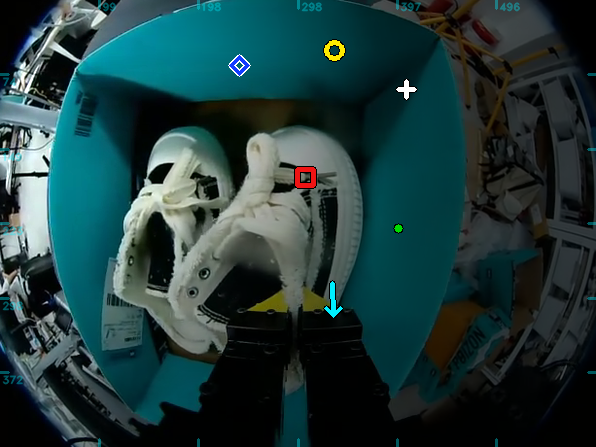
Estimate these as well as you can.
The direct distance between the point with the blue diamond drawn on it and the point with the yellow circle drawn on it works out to 0.08 metres.
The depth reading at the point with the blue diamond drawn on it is 0.13 metres.
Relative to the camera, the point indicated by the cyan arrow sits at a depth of 0.09 metres.
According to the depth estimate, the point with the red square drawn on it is 0.13 metres from the camera.
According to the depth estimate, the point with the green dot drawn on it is 0.14 metres from the camera.
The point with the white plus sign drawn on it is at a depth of 0.12 metres.
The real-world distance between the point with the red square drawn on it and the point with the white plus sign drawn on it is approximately 0.11 metres.
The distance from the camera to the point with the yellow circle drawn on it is 0.11 metres.
